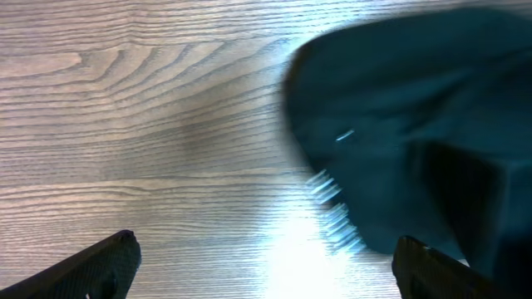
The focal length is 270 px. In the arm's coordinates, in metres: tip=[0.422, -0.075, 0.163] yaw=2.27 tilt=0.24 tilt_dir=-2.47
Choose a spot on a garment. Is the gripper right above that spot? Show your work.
Garment: pixel (414, 82)
Spot straight below the gripper: (265, 148)
Offset right in the image ≈ 0.138 m
Offset up in the image ≈ 0.063 m
Image right, in the arm's axes = (cos(yaw), sin(yaw)) = (cos(2.27), sin(2.27)) = (-0.644, 0.765)
Image up, in the arm's axes = (-sin(yaw), cos(yaw)) = (-0.765, -0.644)
Move = offset right × image right + offset up × image up = 0.138 × (-0.644, 0.765) + 0.063 × (-0.765, -0.644) = (-0.137, 0.065) m
Goal = tip + move = (0.422, -0.075) + (-0.137, 0.065) = (0.285, -0.010) m
Distance to move = √((-0.137)² + 0.065²) = 0.152 m
Lined up (within 0.02 m)? 0.152 ≥ 0.02, so no
